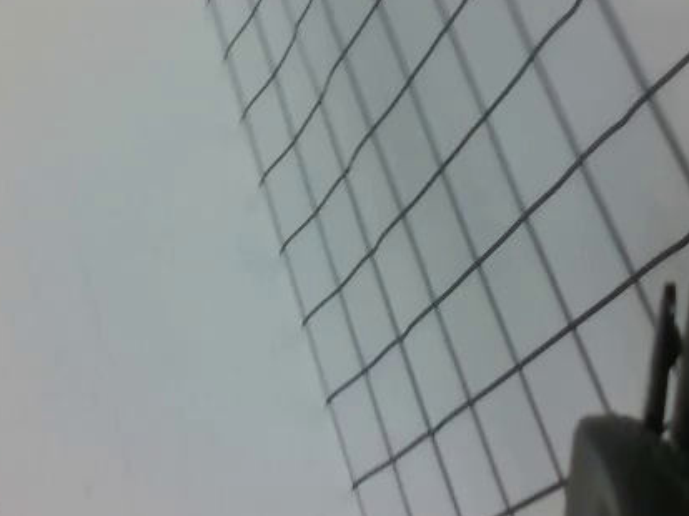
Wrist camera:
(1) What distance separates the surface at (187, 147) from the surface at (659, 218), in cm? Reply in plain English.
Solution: In the real scene, the surface at (187, 147) and the surface at (659, 218) are separated by 32.2 centimeters, point to point.
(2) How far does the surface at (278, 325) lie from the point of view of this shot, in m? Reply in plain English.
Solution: In this image, the depth of the surface at (278, 325) is roughly 0.612 meters.
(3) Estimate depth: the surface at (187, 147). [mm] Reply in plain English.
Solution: The camera sees the surface at (187, 147) at a depth of 635 millimeters.
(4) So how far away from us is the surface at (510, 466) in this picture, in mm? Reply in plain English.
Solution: In camera coordinates, the surface at (510, 466) has a depth of 512 millimeters.
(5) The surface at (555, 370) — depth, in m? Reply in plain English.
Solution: The camera is separated from the surface at (555, 370) by 0.479 meters.
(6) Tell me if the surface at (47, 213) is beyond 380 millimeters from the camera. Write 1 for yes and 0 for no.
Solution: 1
